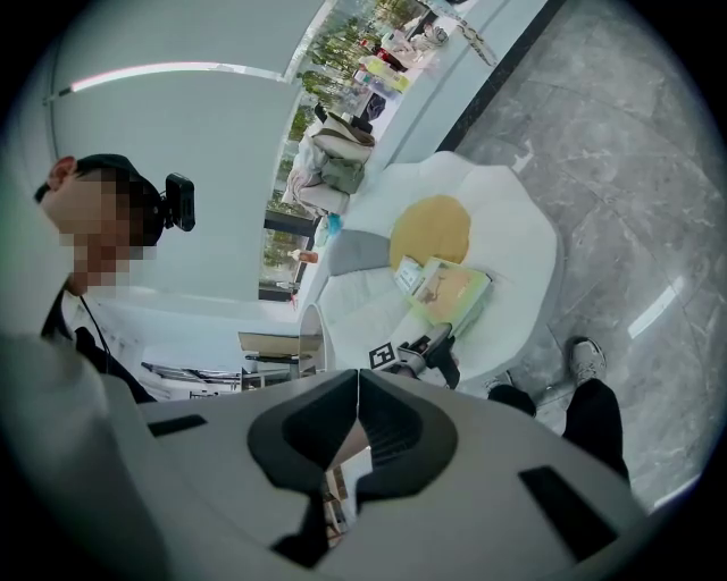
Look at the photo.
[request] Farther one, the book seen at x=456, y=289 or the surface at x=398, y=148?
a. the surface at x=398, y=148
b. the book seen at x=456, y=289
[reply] a
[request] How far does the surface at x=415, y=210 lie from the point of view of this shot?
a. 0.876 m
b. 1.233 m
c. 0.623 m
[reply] c
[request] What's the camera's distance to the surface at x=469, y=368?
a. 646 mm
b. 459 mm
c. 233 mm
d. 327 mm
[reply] d
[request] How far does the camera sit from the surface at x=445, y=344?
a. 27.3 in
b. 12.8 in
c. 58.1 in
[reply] b
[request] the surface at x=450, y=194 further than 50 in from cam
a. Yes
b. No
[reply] b
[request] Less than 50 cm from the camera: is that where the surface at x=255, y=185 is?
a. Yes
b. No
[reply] b
